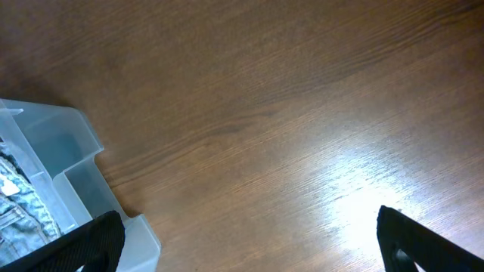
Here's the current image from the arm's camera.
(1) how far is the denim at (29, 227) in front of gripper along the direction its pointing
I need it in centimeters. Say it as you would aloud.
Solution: eleven centimetres
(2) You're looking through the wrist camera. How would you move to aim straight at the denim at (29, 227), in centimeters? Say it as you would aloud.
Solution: left: twenty-one centimetres; down: eleven centimetres
